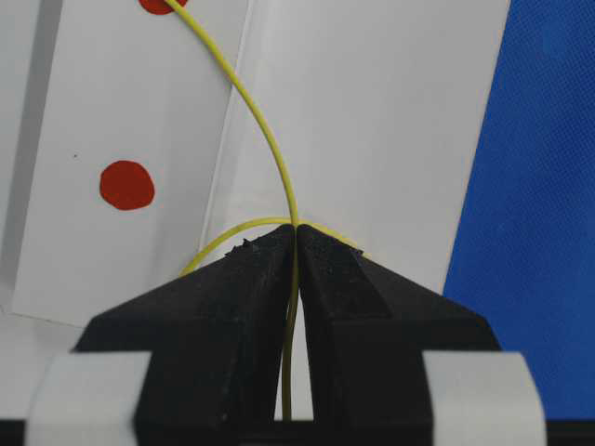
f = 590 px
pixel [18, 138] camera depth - 19 centimetres
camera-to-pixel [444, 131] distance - 21 centimetres
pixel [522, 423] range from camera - 6 centimetres
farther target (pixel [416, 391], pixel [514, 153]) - Pixel [514, 153]
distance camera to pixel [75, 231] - 18 centimetres
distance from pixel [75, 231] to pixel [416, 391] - 14 centimetres
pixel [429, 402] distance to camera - 6 centimetres
